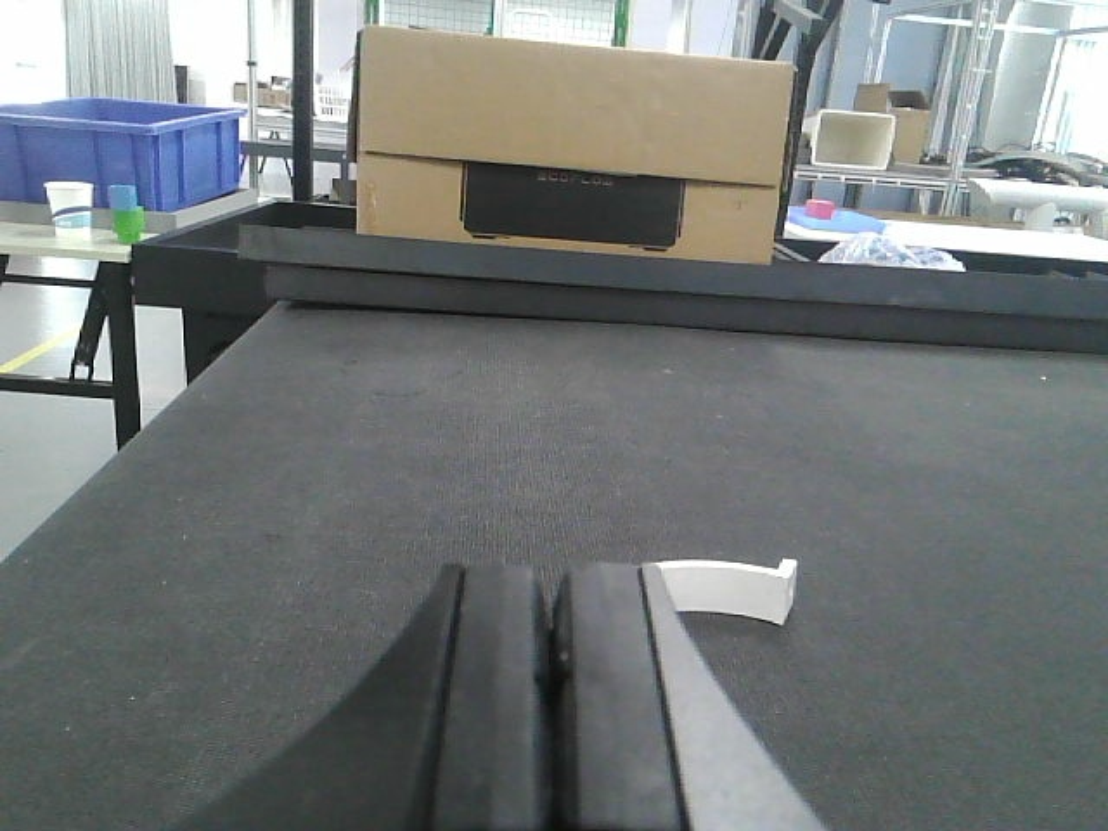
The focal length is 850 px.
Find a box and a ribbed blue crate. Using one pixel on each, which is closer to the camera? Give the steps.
Box: at (506, 142), depth ~ 96.5 cm
Ribbed blue crate: at (156, 160), depth ~ 145.9 cm
Comparison: 96.5 < 145.9
Answer: box
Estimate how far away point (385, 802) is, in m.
0.068
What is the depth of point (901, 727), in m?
0.358
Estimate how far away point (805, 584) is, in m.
0.461
